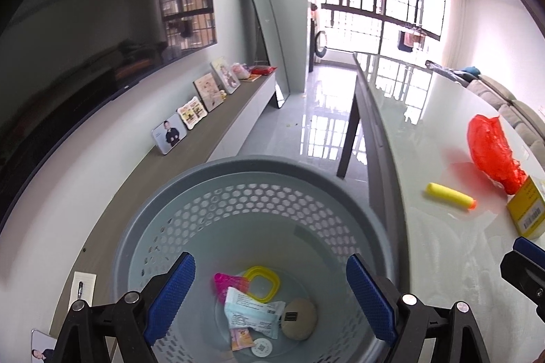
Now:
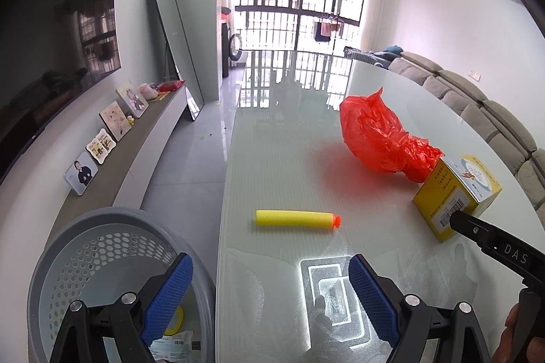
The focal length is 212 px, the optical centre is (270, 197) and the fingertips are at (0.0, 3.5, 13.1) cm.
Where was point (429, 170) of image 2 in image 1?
[519, 185]
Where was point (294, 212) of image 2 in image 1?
[452, 190]
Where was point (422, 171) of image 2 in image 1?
[515, 184]
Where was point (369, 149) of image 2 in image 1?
[492, 158]
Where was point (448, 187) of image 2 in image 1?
[532, 198]
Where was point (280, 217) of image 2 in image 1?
[444, 191]
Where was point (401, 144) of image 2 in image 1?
[509, 159]
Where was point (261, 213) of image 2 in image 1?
[433, 185]
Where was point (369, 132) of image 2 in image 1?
[493, 145]
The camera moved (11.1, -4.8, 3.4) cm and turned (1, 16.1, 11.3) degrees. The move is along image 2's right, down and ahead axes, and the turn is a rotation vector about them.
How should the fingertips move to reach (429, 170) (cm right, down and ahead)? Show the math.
In image 1: (519, 185)
Lens distortion: too large to triangulate
Depth by eye ≈ 18.4 cm
Right of the camera ≈ 17.6 cm
Down from the camera ≈ -3.1 cm
Offset = (right, down, depth) - fingertips = (17.6, -3.1, 18.4) - (0.0, 3.5, 13.1) = (17.6, -6.6, 5.3) cm
Would closing now pinch that exact spot? no
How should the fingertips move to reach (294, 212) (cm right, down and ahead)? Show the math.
In image 1: (452, 190)
Lens distortion: too large to triangulate
Depth by eye ≈ 16.9 cm
Right of the camera = (x - centre x) * depth / focal length = (294 - 270) * 16.9 / 212 = 1.9 cm
Down from the camera = (y - centre y) * depth / focal length = (212 - 197) * 16.9 / 212 = 1.2 cm
Offset = (right, down, depth) - fingertips = (1.9, 1.2, 16.9) - (0.0, 3.5, 13.1) = (1.9, -2.3, 3.8) cm
Would closing now pinch that exact spot? no
